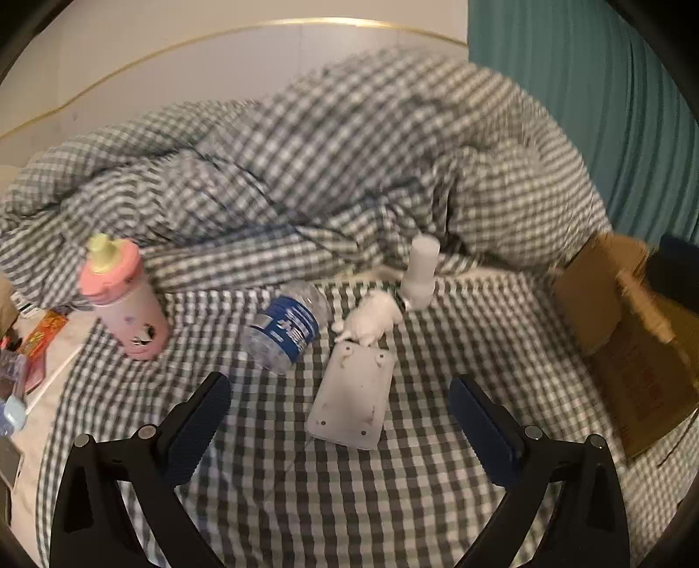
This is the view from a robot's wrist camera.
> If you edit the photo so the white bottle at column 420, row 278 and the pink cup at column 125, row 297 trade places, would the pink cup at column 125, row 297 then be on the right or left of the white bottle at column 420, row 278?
Right.
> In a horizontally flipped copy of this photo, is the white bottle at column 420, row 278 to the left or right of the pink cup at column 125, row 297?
Left.
